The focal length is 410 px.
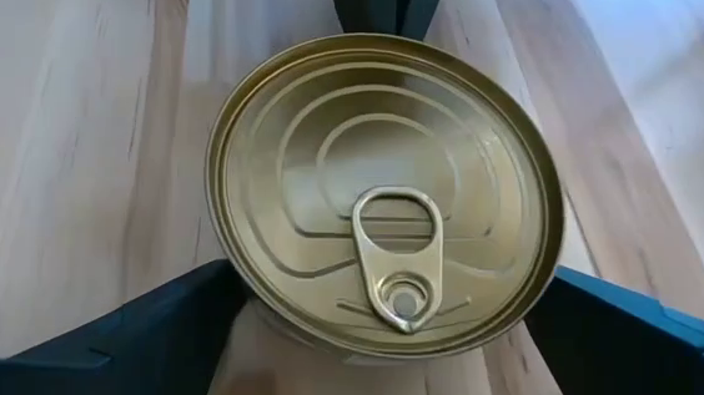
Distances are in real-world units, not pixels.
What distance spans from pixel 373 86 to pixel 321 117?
0.02 meters

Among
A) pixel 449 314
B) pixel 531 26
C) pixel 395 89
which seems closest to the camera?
pixel 449 314

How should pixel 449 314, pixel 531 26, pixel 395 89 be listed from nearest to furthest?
1. pixel 449 314
2. pixel 395 89
3. pixel 531 26

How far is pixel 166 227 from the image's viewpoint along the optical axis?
111 mm

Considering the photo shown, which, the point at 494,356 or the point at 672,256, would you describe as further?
the point at 672,256

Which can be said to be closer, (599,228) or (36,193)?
(36,193)

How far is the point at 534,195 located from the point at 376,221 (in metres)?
0.04

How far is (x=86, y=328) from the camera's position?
65 millimetres

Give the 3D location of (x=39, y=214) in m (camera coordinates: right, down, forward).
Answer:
(-0.085, 0.005, 0.106)

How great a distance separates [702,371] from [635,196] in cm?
10.6

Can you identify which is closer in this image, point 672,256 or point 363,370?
point 363,370

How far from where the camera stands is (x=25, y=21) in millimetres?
135

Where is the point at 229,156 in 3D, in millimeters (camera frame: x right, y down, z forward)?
(-26, -9, 85)

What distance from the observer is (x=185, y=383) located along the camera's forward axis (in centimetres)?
7.8

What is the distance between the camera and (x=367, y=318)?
0.249 ft

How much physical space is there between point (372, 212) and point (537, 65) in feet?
0.41

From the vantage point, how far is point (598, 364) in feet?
0.25

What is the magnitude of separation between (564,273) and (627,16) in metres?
0.17

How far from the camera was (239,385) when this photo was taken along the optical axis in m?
0.10

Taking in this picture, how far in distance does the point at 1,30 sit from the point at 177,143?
0.07 meters

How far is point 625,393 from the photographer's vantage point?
0.233 ft

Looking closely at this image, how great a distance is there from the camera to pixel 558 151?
15.0 centimetres

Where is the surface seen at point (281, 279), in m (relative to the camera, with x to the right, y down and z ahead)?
(-0.013, 0.016, 0.077)
